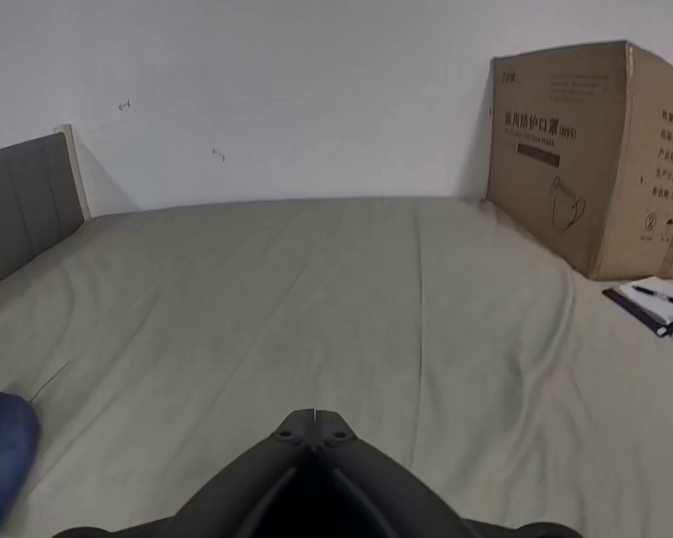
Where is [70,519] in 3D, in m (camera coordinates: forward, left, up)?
(0.186, 0.239, -0.233)

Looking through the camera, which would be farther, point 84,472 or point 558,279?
point 558,279

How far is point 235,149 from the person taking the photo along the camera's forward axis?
3.391 feet

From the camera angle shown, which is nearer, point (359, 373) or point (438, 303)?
point (359, 373)

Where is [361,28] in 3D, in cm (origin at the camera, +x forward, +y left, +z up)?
(86.8, -8.9, 73.6)

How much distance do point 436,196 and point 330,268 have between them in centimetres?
65.5

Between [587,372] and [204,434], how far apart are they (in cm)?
47.9

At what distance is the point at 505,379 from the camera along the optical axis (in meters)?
0.369

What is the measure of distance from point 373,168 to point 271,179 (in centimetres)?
33.9

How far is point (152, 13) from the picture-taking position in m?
0.793

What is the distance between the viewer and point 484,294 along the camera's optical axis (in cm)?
54.3

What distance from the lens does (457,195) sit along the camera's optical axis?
1.125 m

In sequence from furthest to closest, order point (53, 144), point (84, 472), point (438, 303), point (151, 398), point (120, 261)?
point (53, 144)
point (120, 261)
point (438, 303)
point (151, 398)
point (84, 472)

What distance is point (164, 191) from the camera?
1083 millimetres

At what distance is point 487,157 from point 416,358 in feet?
3.018

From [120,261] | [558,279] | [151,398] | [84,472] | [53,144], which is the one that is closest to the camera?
[84,472]

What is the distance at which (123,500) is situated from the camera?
0.723ft

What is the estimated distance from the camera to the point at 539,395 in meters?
0.341

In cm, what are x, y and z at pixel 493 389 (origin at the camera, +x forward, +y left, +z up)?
(35.6, -18.6, -14.0)

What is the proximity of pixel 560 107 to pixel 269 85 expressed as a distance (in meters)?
0.824

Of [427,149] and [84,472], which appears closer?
[84,472]

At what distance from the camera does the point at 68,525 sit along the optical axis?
180 mm

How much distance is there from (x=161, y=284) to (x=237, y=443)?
399mm
